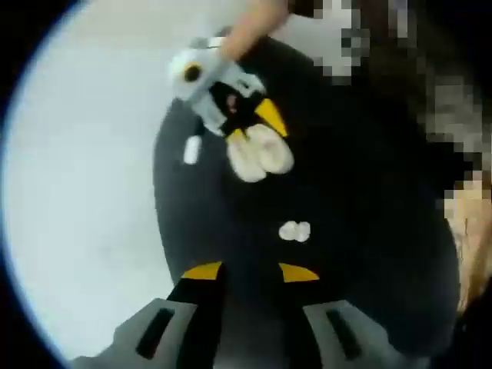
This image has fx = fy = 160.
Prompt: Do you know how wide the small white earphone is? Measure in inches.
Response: 0.8

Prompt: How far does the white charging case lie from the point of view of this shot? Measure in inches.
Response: 6.1

